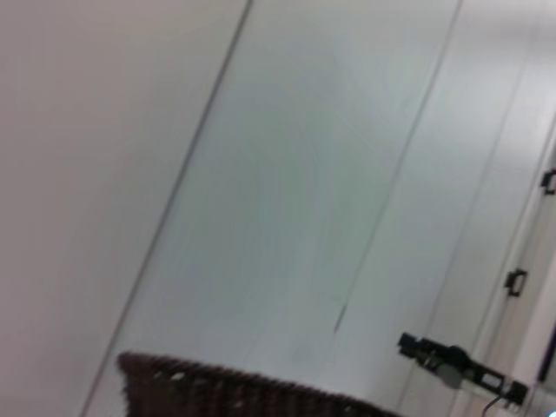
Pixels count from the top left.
### Give me the depth of the surface at 343,158. Report lengths in cm.
59.9 cm

### Tell me the distance from the viewpoint to the surface at 348,28. Report lengths in cm.
55.2 cm

### How far does the surface at 169,279 lie from the point of view of this shot in cm?
45.5 cm

### ok so the surface at 163,43 and the surface at 384,197, which one is further away from the camera in this shot
the surface at 384,197

### Distance to the surface at 534,312 exceeds distance to the surface at 160,140 by how much in cm?
51.5 cm

### How far does the surface at 348,28 sit from the surface at 384,197 in cm?
23.0 cm

